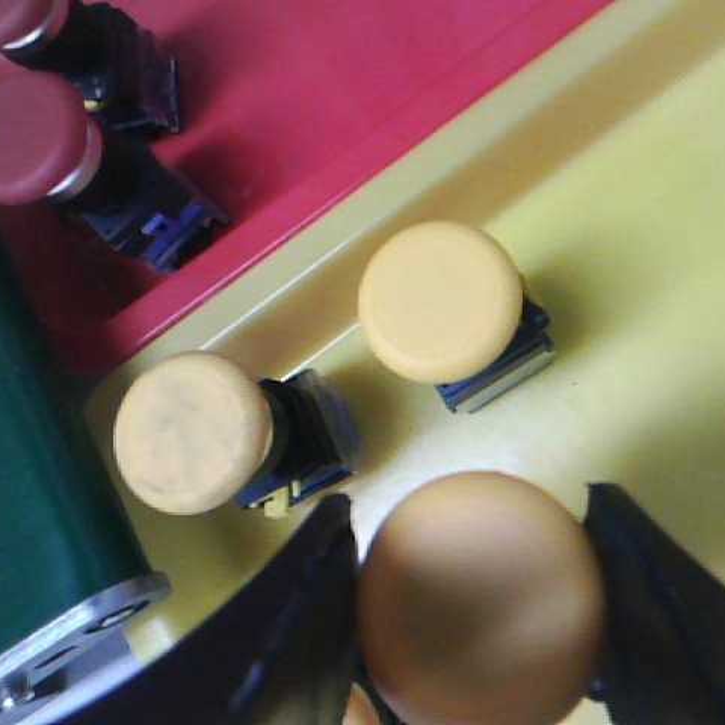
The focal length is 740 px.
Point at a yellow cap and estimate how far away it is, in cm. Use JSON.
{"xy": [441, 290], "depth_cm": 17.0}
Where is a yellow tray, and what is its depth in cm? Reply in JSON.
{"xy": [713, 182], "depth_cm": 24.0}
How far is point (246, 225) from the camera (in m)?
0.238
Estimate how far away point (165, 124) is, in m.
0.273
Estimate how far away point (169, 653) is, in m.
0.074
